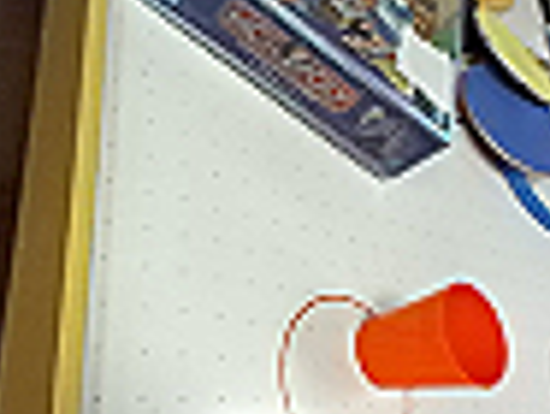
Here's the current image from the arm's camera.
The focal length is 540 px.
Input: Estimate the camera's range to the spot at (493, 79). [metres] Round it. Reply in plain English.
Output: The distance between the lens and the spot at (493, 79) is 0.67 metres.
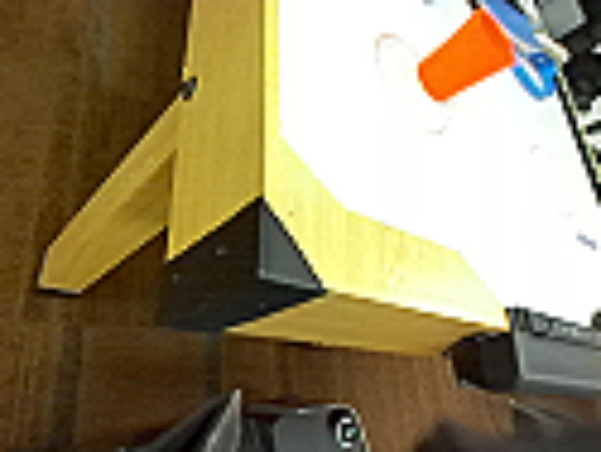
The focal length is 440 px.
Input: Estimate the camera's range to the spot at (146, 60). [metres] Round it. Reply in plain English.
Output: The distance between the lens and the spot at (146, 60) is 1.26 metres.
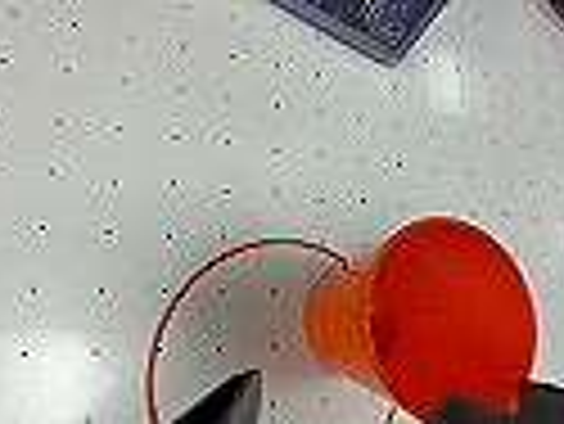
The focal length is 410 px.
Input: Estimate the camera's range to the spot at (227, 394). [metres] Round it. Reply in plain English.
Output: The distance between the lens and the spot at (227, 394) is 0.11 metres.
